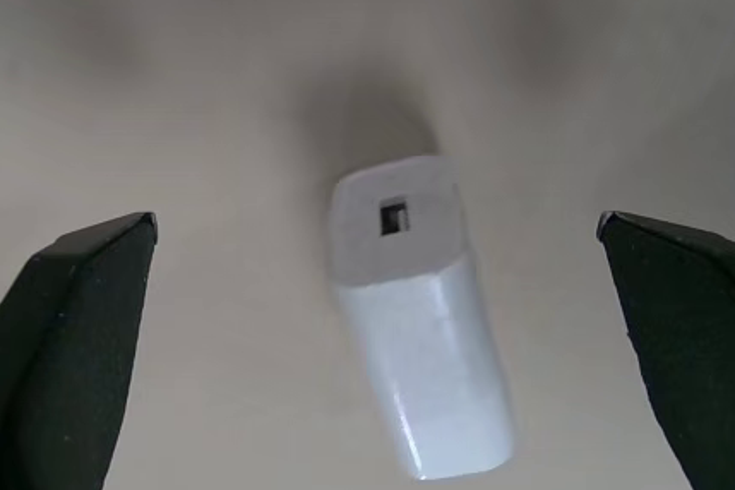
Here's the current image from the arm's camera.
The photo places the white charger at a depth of 10.2 cm.
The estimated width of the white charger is 2.0 cm.
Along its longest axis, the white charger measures 5.5 cm.
